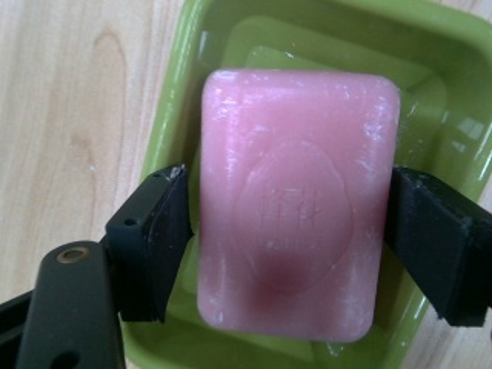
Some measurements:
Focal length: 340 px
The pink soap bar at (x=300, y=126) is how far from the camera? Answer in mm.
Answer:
75
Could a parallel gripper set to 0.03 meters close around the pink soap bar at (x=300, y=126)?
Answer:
no
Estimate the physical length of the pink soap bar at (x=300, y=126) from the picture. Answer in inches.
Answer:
2.6
